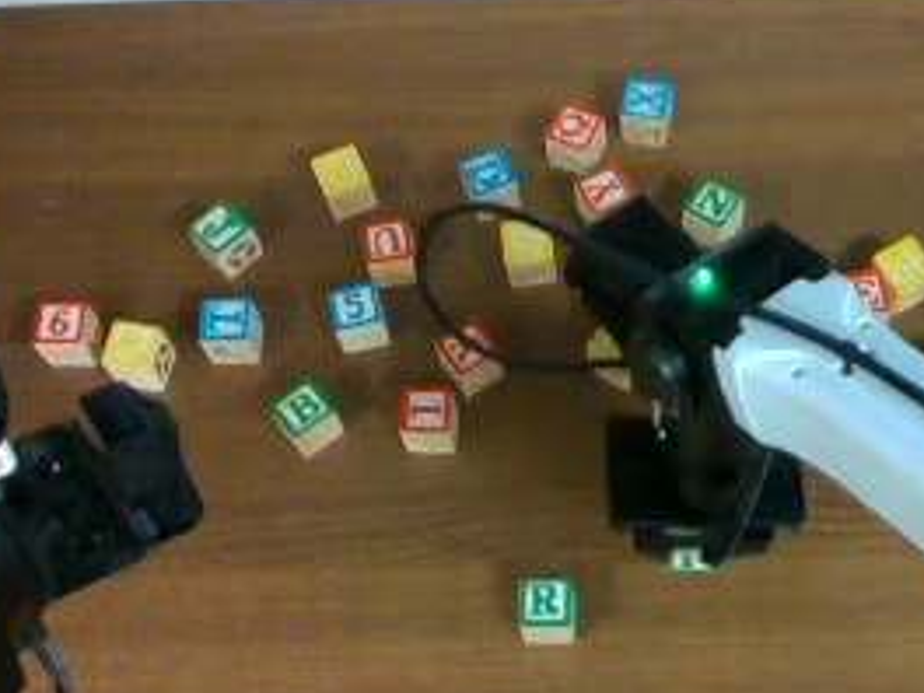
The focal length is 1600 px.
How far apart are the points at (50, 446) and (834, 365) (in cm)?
31.3
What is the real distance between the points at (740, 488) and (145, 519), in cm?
28.3
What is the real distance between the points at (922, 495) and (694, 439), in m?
0.209
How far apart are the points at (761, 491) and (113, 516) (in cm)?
32.8
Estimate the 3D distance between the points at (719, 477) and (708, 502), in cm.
2.5
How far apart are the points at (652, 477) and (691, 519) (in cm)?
3.1
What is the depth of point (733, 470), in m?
0.784
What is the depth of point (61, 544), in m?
0.638
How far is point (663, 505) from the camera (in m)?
0.821
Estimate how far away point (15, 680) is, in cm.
53.0
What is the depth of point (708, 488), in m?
0.790
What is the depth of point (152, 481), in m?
0.667
